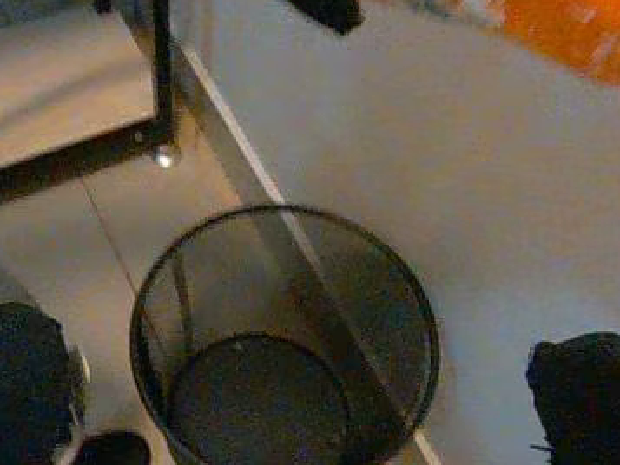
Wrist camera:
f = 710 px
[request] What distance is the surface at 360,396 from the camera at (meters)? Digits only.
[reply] 0.779
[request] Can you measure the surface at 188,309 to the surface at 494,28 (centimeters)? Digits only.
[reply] 57.2
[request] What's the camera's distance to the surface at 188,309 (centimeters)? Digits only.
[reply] 75.0
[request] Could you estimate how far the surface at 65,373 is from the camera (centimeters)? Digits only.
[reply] 9.6
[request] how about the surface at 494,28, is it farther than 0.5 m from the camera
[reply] nope
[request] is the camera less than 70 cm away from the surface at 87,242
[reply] nope
